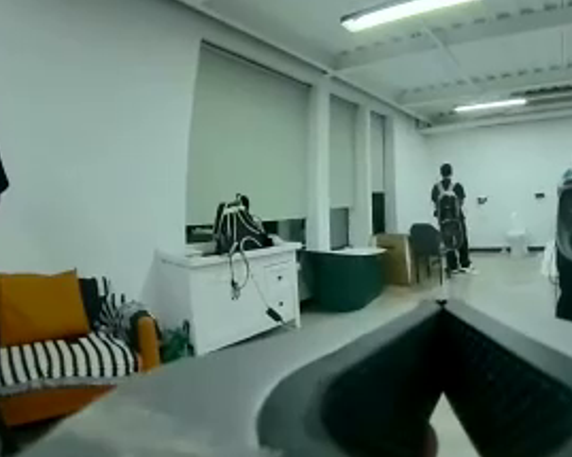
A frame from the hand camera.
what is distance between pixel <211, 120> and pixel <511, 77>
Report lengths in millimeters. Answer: About 3806 mm
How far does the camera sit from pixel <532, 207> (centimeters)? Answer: About 413 cm
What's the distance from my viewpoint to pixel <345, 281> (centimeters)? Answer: About 313 cm
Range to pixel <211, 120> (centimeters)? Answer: About 293 cm
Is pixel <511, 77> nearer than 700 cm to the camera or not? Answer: Yes
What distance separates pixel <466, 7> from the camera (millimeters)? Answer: About 2024 mm
